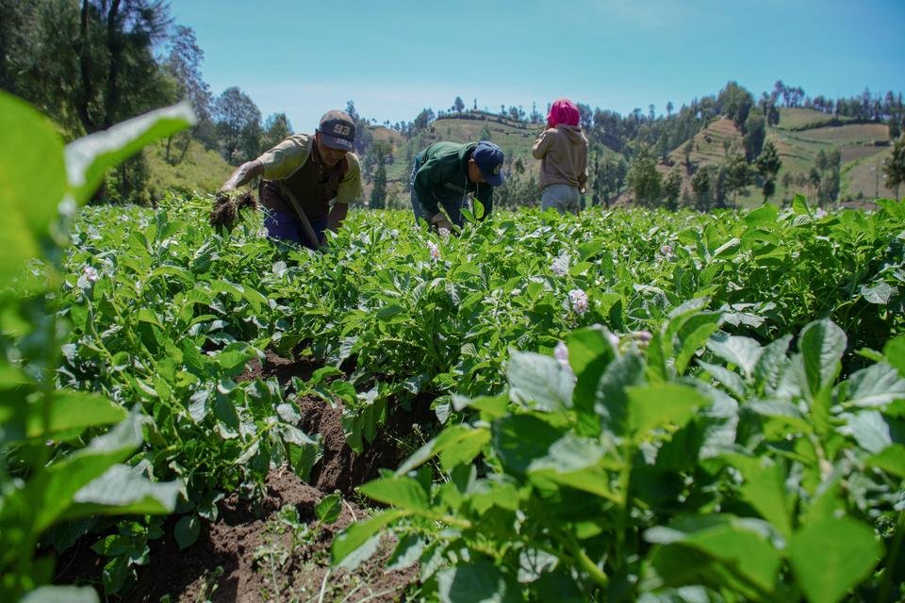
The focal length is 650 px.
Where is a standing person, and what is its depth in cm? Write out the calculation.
Location: (306, 182)
Edge pixels: (267, 231), (353, 122)
Apparent span = √((353 − 267)² + (231 − 122)²) = 139 px
Real span ≈ 93.4 cm
Depth = focal length × real span ÷ apparent span = 650 × 93.4 ÷ 139 = 436.8 cm
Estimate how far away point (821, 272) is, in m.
2.166
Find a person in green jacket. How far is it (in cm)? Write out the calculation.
Location: (454, 180)
Edge pixels: (412, 209), (500, 149)
Apparent span = √((500 − 412)² + (209 − 149)²) = 107 px
Real span ≈ 78.4 cm
Depth = focal length × real span ÷ apparent span = 650 × 78.4 ÷ 107 = 476.3 cm
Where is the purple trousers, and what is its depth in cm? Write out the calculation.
Location: (292, 228)
Edge pixels: (264, 221), (325, 238)
Apparent span = √((325 − 264)² + (238 − 221)²) = 63 px
Real span ≈ 41.6 cm
Depth = focal length × real span ÷ apparent span = 650 × 41.6 ÷ 63 = 429.2 cm
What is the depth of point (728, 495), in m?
1.265
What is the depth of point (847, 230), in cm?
214.3
